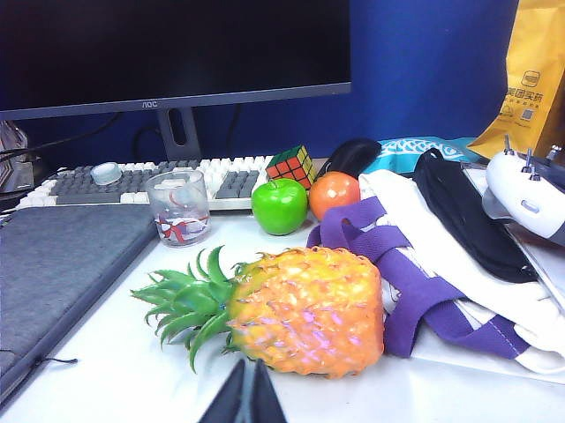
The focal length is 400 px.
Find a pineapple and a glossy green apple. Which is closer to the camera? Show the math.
Pineapple: at (309, 308), depth: about 29.5 cm
Glossy green apple: at (279, 205), depth: about 53.8 cm
Depths: 29.5 < 53.8
Answer: pineapple
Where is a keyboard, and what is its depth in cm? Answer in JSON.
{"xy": [132, 187], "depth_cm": 68.5}
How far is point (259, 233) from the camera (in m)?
0.580
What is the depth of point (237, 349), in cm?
36.1
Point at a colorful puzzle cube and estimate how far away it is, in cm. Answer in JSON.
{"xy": [292, 164], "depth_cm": 62.5}
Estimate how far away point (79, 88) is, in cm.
61.9
